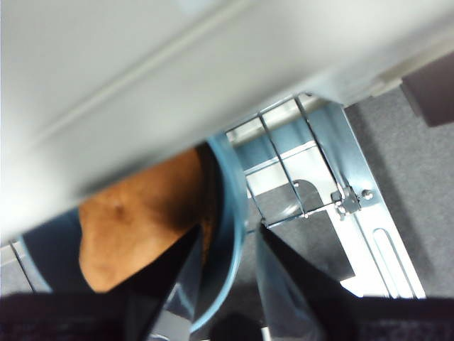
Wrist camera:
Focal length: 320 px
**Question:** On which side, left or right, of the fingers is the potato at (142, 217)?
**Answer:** left

